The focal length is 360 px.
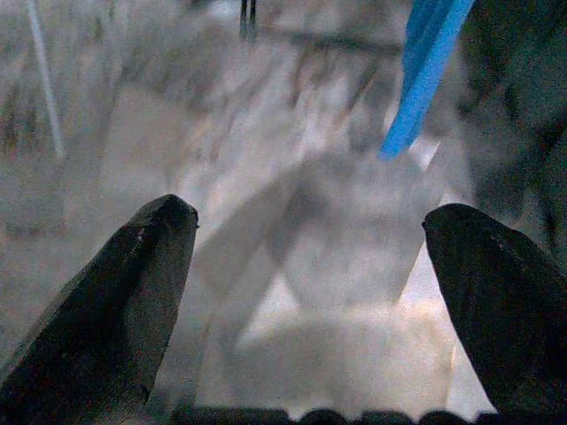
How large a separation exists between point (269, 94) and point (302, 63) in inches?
6.46

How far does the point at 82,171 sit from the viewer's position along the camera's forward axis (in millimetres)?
855

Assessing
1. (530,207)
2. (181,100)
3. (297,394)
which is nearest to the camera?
(297,394)

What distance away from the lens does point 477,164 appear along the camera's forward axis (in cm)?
87.3

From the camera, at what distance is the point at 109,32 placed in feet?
3.732

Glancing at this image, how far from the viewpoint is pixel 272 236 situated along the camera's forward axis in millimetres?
766

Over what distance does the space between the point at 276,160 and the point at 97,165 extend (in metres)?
0.435

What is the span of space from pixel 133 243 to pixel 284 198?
2.438 feet

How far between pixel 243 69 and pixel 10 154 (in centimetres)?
63.8

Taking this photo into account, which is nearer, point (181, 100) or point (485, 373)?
point (485, 373)

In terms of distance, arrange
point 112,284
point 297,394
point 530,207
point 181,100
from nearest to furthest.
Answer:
point 112,284 → point 297,394 → point 530,207 → point 181,100

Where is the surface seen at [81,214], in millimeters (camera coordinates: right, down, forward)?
(-456, 13, 805)

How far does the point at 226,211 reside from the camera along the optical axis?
0.797m

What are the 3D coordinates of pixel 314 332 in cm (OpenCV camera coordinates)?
(5.6, 23.2, 67.2)

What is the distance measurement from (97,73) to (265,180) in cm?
62.4

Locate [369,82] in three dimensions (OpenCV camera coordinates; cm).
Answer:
(24.1, -35.5, 100.6)

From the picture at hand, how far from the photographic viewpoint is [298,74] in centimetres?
102.3

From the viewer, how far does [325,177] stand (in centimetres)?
84.1

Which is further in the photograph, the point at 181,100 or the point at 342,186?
the point at 181,100

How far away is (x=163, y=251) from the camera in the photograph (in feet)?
0.244

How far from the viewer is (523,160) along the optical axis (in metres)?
0.882

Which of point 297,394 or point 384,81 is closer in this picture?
point 297,394

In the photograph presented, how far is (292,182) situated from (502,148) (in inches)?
21.37
